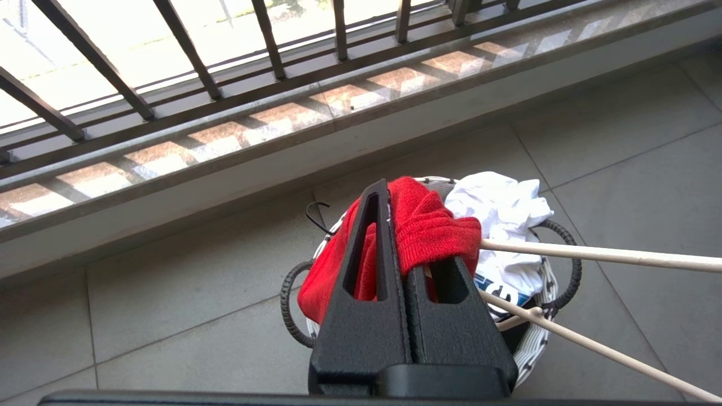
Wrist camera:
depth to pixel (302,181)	951 mm
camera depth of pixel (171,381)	838 mm
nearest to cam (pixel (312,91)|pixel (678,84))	pixel (312,91)
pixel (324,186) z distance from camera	1002 mm
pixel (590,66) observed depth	975 mm
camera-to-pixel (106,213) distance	763 mm
